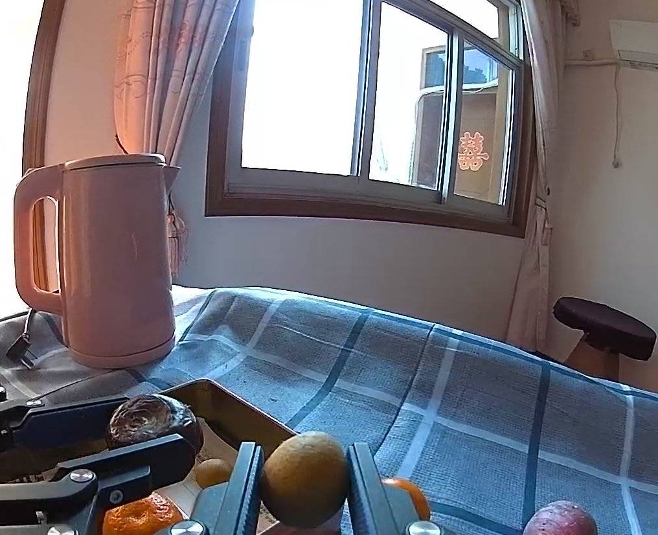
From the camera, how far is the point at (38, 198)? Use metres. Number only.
0.351
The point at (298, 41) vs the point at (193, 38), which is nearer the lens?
point at (193, 38)
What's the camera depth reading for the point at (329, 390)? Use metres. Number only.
0.376
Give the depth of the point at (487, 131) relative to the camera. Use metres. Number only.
2.074
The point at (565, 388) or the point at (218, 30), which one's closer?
point at (565, 388)
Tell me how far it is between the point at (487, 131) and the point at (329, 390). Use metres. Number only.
2.138
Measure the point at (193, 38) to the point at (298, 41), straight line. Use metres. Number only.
0.509
